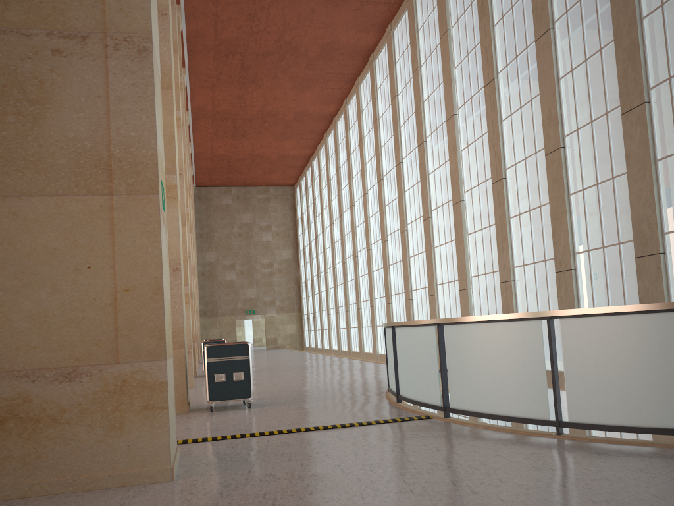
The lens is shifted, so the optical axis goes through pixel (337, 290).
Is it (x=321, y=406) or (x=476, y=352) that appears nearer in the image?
(x=476, y=352)

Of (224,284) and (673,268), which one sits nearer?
(673,268)

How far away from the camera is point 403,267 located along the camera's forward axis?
30.1 m

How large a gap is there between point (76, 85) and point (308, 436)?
6.04m

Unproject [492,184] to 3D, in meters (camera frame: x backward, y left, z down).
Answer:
(-20.51, -5.48, -3.74)

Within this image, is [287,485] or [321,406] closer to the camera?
[287,485]

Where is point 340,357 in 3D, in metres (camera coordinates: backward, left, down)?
(-34.65, -0.22, 3.93)

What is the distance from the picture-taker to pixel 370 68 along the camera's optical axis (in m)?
34.0

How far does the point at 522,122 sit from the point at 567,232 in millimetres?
4381

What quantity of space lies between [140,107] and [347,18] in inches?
994

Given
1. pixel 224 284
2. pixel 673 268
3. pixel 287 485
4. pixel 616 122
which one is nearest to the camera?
pixel 287 485

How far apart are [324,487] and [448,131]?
20.1m

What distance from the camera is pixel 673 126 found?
505 inches

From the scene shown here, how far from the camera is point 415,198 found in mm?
28267

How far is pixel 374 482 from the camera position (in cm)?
639

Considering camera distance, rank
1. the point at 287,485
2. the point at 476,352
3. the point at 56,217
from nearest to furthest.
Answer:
the point at 287,485 < the point at 56,217 < the point at 476,352

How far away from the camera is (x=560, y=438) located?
8058mm

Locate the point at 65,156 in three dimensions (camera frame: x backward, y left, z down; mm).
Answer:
(-7111, 3315, -1643)

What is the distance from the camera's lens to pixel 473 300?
22.7 meters

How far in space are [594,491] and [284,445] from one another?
464 cm

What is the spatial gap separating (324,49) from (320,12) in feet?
12.6

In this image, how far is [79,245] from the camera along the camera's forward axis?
23.2ft

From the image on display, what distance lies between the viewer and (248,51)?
32.3m
